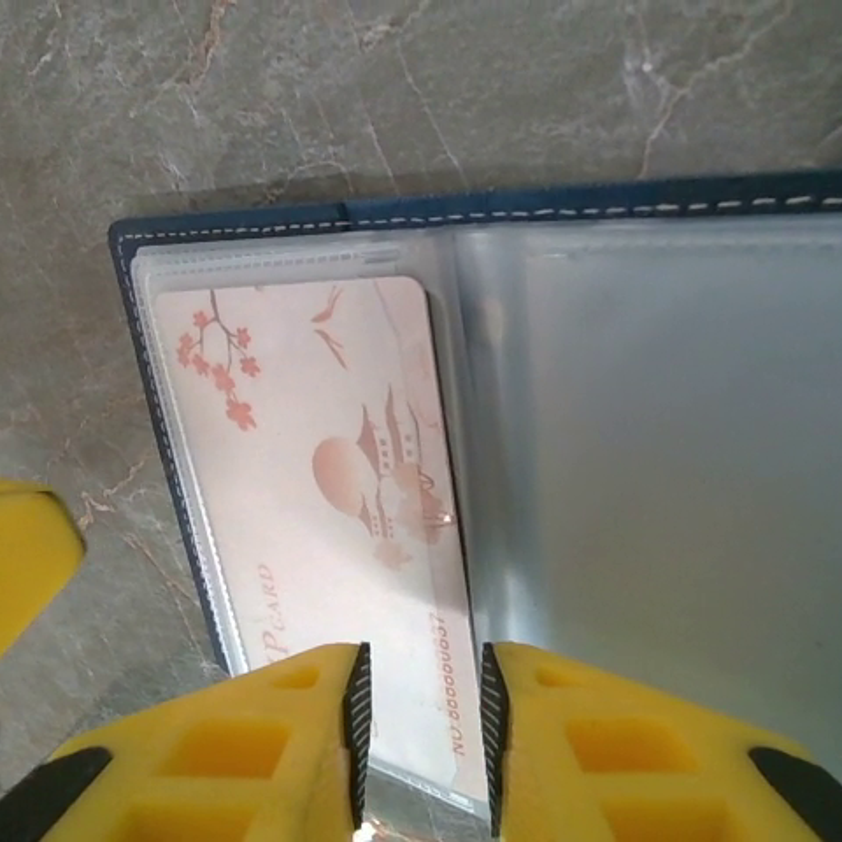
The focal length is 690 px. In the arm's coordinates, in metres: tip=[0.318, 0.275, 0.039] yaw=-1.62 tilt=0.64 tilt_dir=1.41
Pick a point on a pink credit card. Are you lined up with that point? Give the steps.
Pink credit card: at (313, 474)
Where the gripper would land, going straight down: (501, 600)
Offset right in the image ~ -0.037 m
Offset up in the image ~ 0.013 m
Image right, in the arm's axes = (cos(yaw), sin(yaw)) = (cos(-1.62), sin(-1.62)) = (-0.049, -0.999)
Image up, in the arm's axes = (-sin(yaw), cos(yaw)) = (0.999, -0.049)
Move = offset right * image right + offset up * image up = -0.037 * (-0.049, -0.999) + 0.013 * (0.999, -0.049) = (0.015, 0.036) m
Target = tip + move = (0.318, 0.275) + (0.015, 0.036) = (0.333, 0.311) m
Length of the move = sqrt(0.015**2 + 0.036**2) = 0.039 m
Lined up (within 0.02 m)? 0.039 >= 0.02, so no
